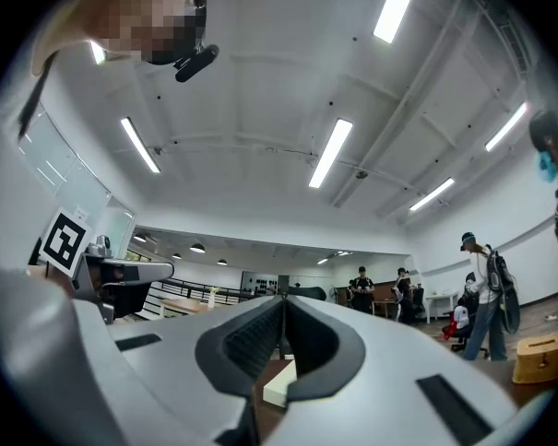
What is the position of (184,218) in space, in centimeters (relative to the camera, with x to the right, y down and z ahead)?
(-231.7, -11.5, 307.9)

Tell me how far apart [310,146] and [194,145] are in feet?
8.11

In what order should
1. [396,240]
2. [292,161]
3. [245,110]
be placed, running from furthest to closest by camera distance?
[396,240] → [292,161] → [245,110]

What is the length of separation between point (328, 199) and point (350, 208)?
734 mm

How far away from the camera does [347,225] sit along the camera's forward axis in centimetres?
354.8

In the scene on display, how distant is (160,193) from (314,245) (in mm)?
4497

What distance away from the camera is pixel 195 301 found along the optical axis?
6.630 feet

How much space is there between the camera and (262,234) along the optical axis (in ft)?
10.31

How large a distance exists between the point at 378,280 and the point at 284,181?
17.585ft

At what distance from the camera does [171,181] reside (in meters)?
3.51

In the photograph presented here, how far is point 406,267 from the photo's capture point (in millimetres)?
3390

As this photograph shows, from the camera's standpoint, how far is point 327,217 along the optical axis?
3.58 m

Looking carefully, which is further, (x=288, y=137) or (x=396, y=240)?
(x=396, y=240)

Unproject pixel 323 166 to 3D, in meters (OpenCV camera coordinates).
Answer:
(0.649, -0.844, 1.928)

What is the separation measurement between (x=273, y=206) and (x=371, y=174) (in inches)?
96.89

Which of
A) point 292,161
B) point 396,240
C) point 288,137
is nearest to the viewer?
point 288,137

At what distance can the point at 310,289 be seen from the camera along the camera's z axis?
112.3 centimetres

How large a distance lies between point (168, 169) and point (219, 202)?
5.906ft

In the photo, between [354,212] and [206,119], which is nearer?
[206,119]

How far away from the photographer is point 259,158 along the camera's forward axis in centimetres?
296.0

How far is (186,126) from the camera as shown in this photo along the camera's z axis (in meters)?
2.24

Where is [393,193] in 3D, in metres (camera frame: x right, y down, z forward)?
(3.037, -0.802, 3.035)

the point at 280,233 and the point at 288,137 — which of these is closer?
the point at 288,137
